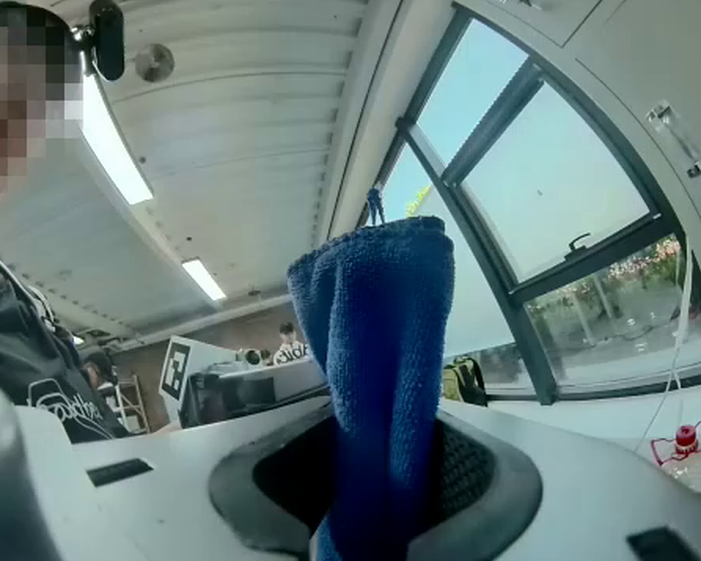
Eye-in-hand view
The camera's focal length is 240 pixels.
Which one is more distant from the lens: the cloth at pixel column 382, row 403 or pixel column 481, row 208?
pixel column 481, row 208
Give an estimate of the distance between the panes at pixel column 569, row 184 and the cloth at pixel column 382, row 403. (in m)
about 1.24 m
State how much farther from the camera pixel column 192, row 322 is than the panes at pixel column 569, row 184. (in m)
about 3.35 m
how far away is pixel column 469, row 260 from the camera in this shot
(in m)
about 1.45 m
